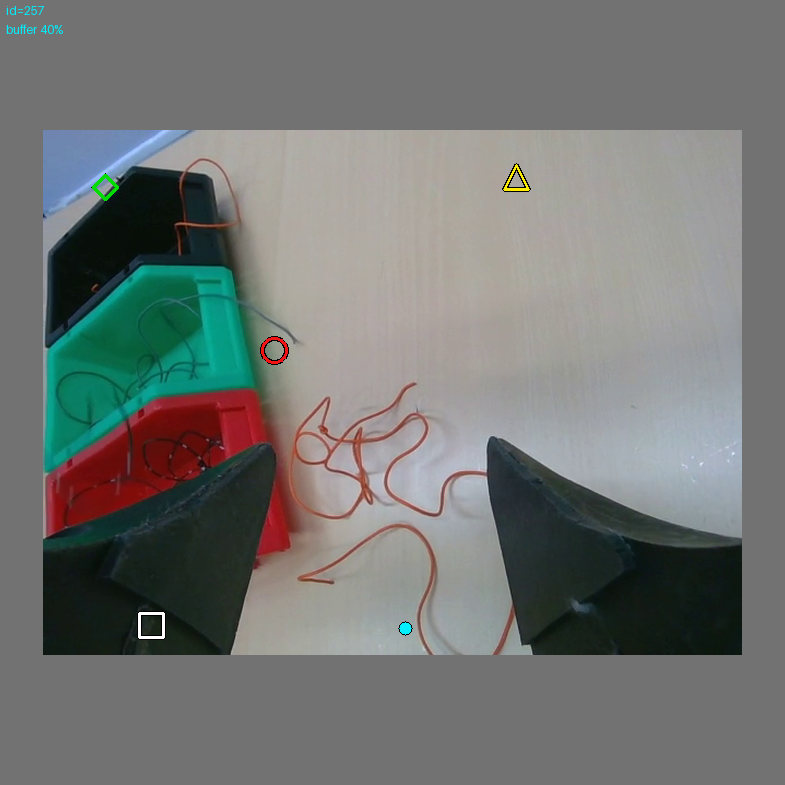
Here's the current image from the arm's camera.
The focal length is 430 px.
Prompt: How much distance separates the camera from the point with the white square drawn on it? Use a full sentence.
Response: The distance between the lens and the point with the white square drawn on it is 0.075 m.

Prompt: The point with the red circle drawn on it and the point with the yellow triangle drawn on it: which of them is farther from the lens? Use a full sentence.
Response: Depth comparison of the point with the red circle drawn on it and the point with the yellow triangle drawn on it: the farther is the point with the red circle drawn on it.

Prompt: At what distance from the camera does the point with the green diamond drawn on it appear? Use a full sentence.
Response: The point with the green diamond drawn on it is at a depth of 0.586 m.

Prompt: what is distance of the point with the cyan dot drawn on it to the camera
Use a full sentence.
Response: The point with the cyan dot drawn on it is at a depth of 0.256 m.

